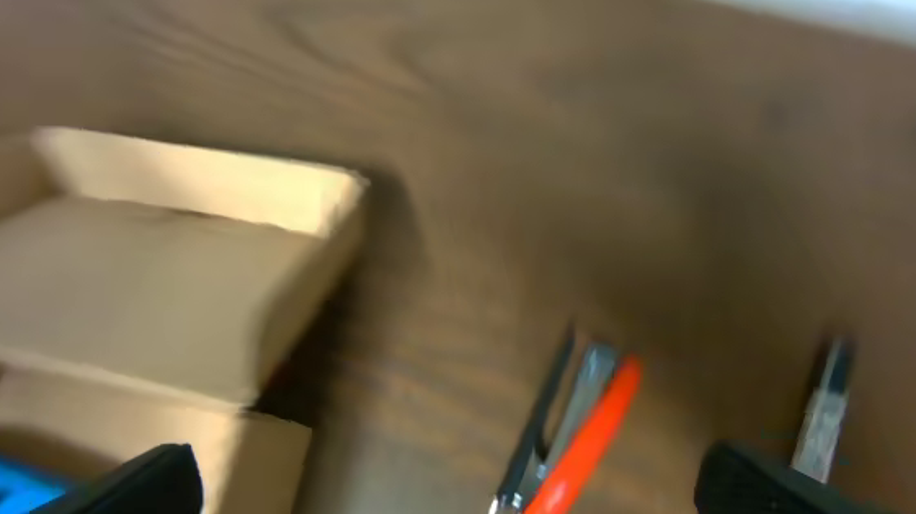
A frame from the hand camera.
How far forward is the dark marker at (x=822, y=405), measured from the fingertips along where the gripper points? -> It's 143 millimeters.
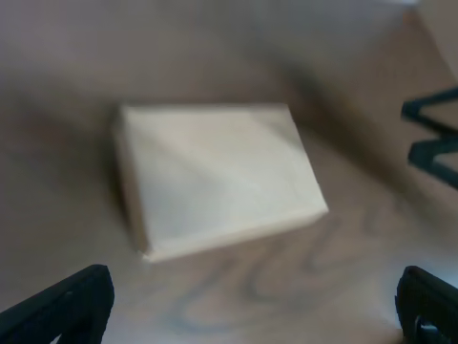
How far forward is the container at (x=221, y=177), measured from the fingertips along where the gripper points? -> It's 206 millimeters.
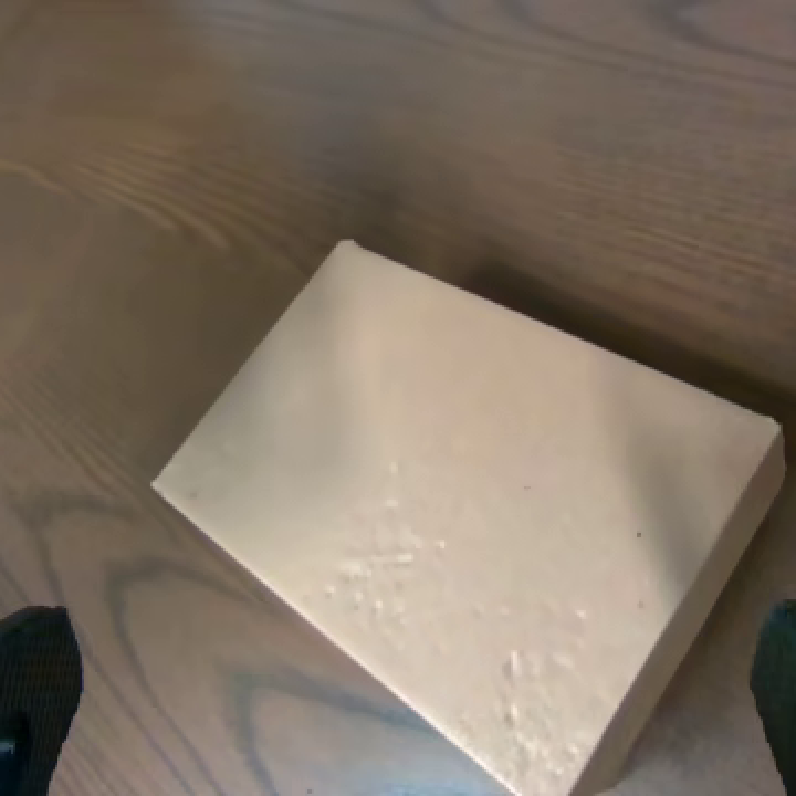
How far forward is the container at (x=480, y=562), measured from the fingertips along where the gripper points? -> It's 117 millimeters.
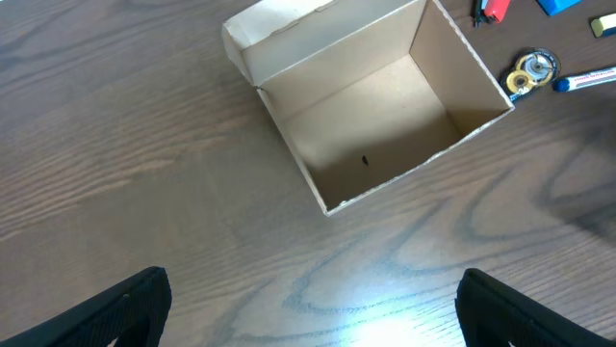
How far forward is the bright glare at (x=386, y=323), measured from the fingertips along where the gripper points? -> It's 165 millimeters.
